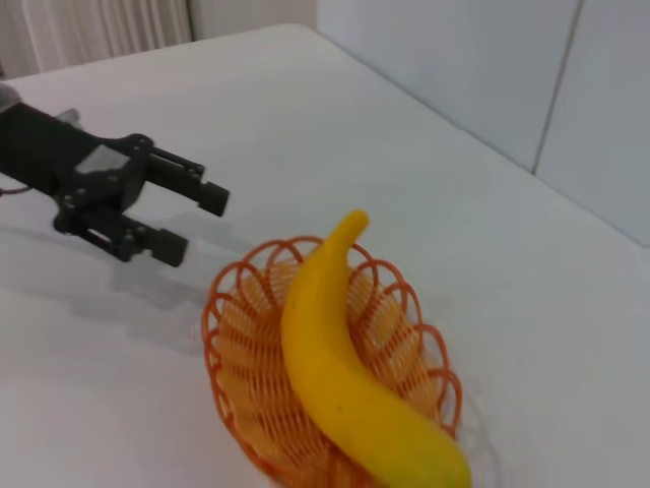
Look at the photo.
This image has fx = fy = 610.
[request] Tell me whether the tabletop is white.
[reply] Yes, it's white.
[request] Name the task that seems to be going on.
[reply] Putting a banana in a basket, or taking it out.
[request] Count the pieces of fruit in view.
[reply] There is one piece of fruit.
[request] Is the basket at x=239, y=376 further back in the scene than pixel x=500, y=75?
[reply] nope
